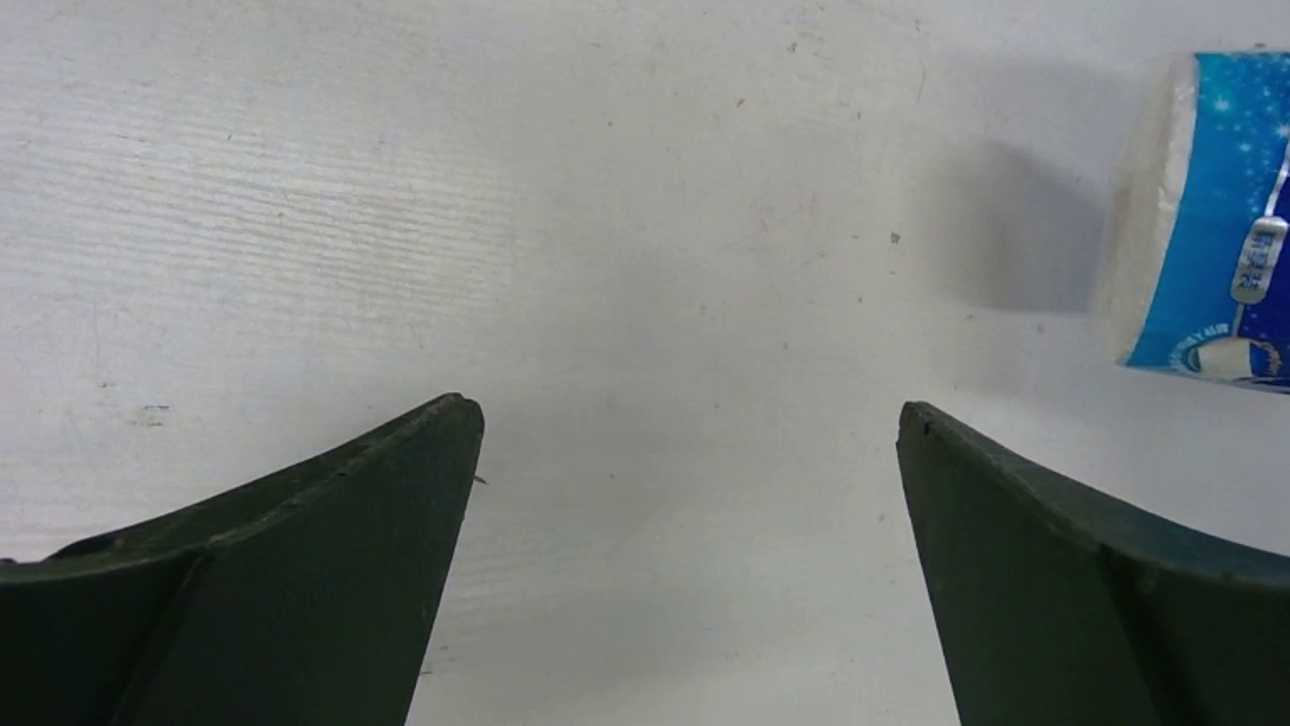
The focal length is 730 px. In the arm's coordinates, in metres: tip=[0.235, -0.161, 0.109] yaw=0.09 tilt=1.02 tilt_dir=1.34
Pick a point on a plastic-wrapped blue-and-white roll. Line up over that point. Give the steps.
Plastic-wrapped blue-and-white roll: at (1262, 288)
Spot straight below the gripper: (554, 396)
Gap right in the picture ≈ 0.160 m
Gap up in the picture ≈ 0.033 m
Picture right, in the arm's axes = (cos(yaw), sin(yaw)) = (cos(0.09), sin(0.09)) = (0.996, 0.090)
Picture up, in the arm's axes = (-sin(yaw), cos(yaw)) = (-0.090, 0.996)
Move = gap right × picture right + gap up × picture up = 0.160 × (0.996, 0.090) + 0.033 × (-0.090, 0.996) = (0.156, 0.047) m
New position = tip + move = (0.235, -0.161) + (0.156, 0.047) = (0.391, -0.114) m
Distance to move = √(0.156² + 0.047²) = 0.163 m
Lined up already (within 0.02 m)? 0.163 ≥ 0.02, so no
